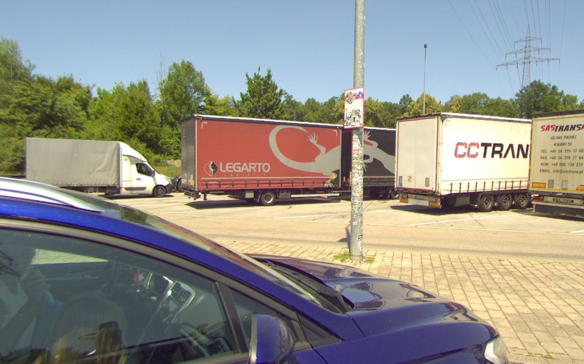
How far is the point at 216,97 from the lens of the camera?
4330cm

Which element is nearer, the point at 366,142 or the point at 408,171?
the point at 408,171

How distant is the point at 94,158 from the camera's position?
22.0 m

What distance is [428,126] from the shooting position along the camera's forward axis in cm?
1596

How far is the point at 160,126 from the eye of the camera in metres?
39.3

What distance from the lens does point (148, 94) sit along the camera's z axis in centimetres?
4556

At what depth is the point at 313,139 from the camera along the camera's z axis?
66.4 feet

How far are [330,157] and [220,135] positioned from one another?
6022mm

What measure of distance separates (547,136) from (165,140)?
34664 millimetres

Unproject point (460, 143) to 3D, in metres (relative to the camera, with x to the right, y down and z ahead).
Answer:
(6.97, -1.52, 16.20)

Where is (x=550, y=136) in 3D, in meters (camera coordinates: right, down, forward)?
(10.14, -1.74, 15.24)

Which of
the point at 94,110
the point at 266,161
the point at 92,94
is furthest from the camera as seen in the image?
the point at 92,94

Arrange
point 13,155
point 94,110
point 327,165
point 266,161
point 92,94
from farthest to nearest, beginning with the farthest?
point 92,94 > point 94,110 > point 13,155 > point 327,165 > point 266,161

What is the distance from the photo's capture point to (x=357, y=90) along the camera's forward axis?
21.0ft

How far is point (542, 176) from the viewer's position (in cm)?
1555

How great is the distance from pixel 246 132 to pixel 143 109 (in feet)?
79.9

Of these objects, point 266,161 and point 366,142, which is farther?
point 366,142

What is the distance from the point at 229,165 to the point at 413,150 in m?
8.19

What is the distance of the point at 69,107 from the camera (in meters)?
40.9

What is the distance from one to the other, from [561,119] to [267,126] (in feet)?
40.0

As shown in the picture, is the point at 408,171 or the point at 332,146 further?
the point at 332,146

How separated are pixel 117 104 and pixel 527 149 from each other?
40026 mm

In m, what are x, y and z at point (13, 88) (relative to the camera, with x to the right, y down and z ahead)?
(-24.95, -8.06, 36.47)
